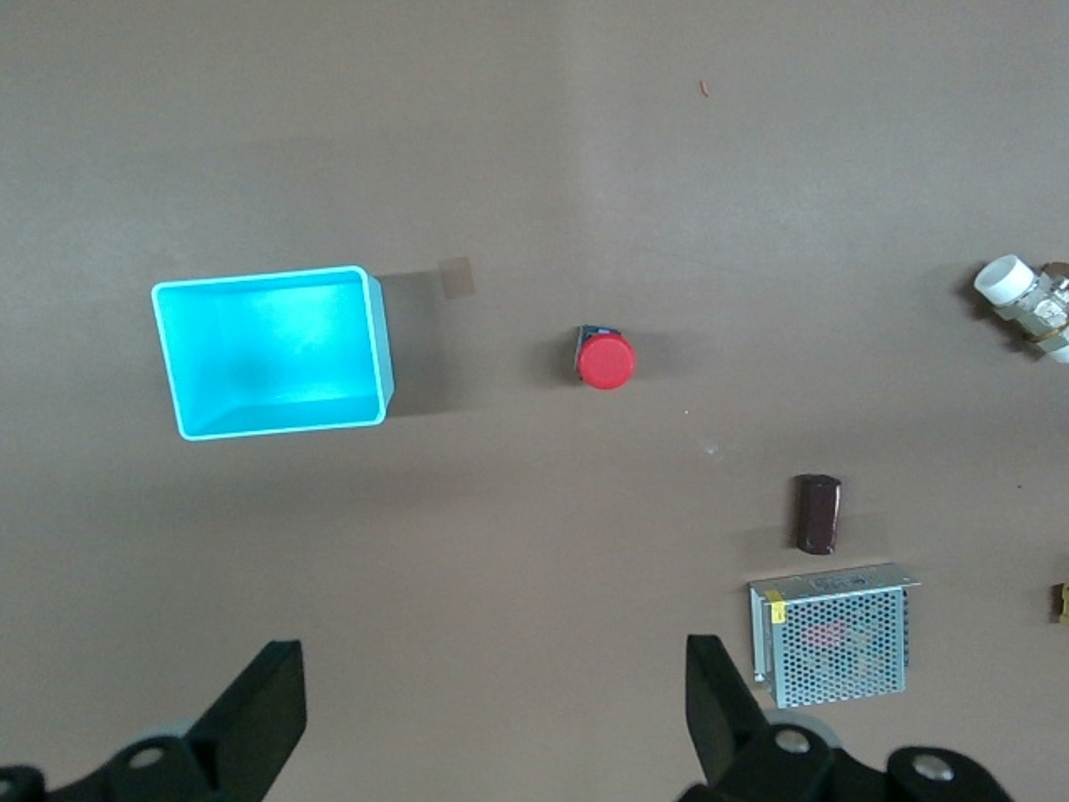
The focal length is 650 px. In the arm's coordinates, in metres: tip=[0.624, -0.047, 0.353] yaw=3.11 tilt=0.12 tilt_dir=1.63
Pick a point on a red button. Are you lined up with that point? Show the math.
Red button: at (607, 355)
Spot straight below the gripper: (521, 393)
Offset right in the image ~ 0.059 m
Offset up in the image ~ 0.039 m
Image right, in the arm's axes = (cos(yaw), sin(yaw)) = (cos(3.11), sin(3.11)) = (-1.000, 0.032)
Image up, in the arm's axes = (-sin(yaw), cos(yaw)) = (-0.032, -1.000)
Move = offset right * image right + offset up * image up = 0.059 * (-1.000, 0.032) + 0.039 * (-0.032, -1.000) = (-0.060, -0.037) m
Target = tip + move = (0.624, -0.047) + (-0.060, -0.037) = (0.564, -0.084) m
Length of the move = sqrt((-0.060)**2 + (-0.037)**2) = 0.070 m
Lined up (within 0.02 m)? 0.070 >= 0.02, so no
